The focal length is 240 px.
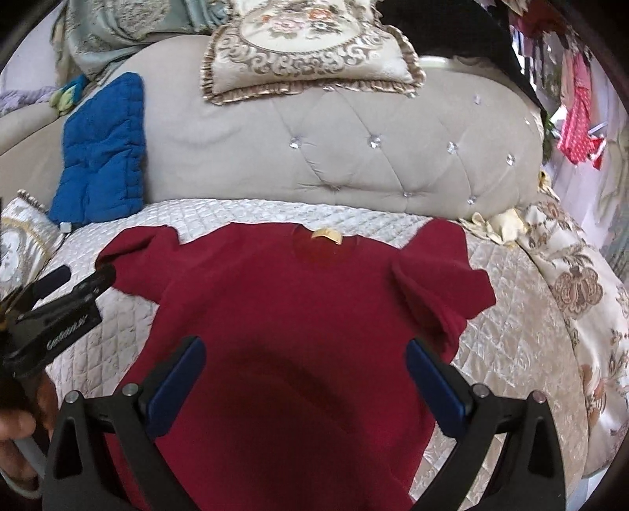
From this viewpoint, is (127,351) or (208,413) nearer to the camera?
(208,413)

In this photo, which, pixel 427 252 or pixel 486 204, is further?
pixel 486 204

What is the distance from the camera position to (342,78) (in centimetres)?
36.5

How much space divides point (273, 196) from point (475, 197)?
0.460m

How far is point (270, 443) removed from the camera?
144 mm

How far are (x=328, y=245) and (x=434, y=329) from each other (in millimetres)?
205

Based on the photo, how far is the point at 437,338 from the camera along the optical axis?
0.722 feet

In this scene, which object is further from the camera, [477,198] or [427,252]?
[477,198]

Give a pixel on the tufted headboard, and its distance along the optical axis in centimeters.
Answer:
[354,149], 42.1 centimeters

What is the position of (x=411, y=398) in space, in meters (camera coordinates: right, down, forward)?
(0.100, 0.121, 0.185)

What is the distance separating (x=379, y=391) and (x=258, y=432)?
0.372 feet

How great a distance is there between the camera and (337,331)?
24.7cm

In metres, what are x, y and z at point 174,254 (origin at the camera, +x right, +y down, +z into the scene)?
(-0.194, -0.021, 0.325)

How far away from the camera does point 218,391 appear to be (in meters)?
0.185

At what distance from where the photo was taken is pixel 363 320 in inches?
10.15

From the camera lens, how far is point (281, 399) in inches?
7.15

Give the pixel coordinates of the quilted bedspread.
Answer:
(511, 315)

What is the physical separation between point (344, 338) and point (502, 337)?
0.718ft

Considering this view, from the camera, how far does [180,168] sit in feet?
1.779
